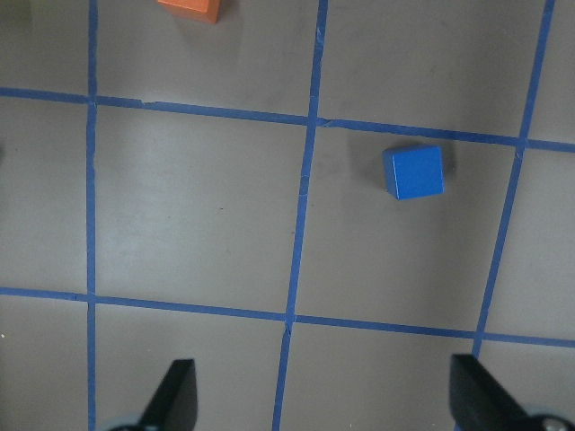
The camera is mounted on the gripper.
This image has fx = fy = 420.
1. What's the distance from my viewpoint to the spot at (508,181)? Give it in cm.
about 48 cm
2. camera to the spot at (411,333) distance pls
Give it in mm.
about 521 mm
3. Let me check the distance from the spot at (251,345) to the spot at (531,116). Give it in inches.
about 17 in
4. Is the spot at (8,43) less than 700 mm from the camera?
yes
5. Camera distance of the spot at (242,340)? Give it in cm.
about 52 cm
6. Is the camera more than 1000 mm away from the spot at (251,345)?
no
